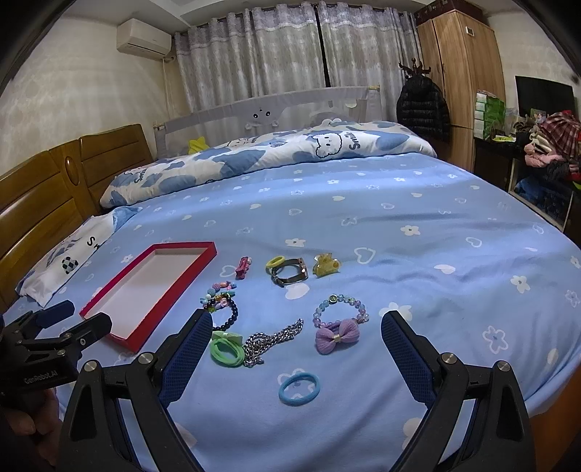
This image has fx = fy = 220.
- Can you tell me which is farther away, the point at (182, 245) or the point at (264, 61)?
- The point at (264, 61).
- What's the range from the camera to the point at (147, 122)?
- 150.5 centimeters.
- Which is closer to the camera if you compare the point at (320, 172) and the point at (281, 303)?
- The point at (281, 303).
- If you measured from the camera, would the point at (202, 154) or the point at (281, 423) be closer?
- The point at (281, 423).
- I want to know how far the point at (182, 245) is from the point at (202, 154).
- 91.5 centimeters.
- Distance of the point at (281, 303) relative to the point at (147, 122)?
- 220.1 centimeters.
